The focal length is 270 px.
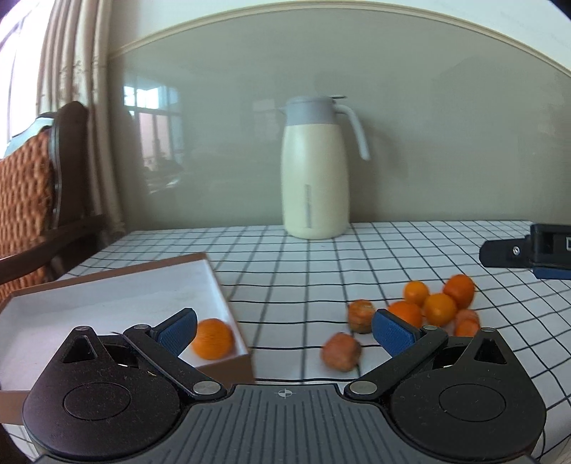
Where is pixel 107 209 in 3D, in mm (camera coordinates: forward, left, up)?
(628, 503, 106)

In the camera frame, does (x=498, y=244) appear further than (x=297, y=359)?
No

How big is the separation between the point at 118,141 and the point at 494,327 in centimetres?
89.3

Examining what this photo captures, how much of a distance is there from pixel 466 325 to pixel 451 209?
48.8 cm

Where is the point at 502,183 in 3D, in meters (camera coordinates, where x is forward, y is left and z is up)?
(0.537, -0.597, 0.172)

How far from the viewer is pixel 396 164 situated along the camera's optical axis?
1.856 ft

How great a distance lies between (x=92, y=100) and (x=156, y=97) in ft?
0.683

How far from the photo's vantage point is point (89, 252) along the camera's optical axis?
0.566 meters

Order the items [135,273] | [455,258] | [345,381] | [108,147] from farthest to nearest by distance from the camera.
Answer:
1. [108,147]
2. [455,258]
3. [135,273]
4. [345,381]

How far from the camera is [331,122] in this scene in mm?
446

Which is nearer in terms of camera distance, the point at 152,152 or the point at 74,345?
the point at 74,345

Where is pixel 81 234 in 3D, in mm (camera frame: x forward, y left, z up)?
(514, 501, 30)

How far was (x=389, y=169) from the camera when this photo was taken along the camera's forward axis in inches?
22.54

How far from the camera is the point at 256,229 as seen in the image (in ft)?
1.931

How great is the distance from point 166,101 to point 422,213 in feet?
2.318

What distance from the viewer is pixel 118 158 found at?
2.049 feet

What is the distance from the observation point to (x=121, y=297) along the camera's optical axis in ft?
1.015

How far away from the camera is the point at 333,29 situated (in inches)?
18.44

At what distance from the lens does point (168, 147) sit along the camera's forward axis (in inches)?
23.82

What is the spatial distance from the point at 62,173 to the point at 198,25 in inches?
20.27

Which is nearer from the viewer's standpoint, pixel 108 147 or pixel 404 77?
pixel 404 77

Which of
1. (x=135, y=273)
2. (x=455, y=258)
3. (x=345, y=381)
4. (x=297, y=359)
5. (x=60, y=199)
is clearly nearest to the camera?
(x=345, y=381)
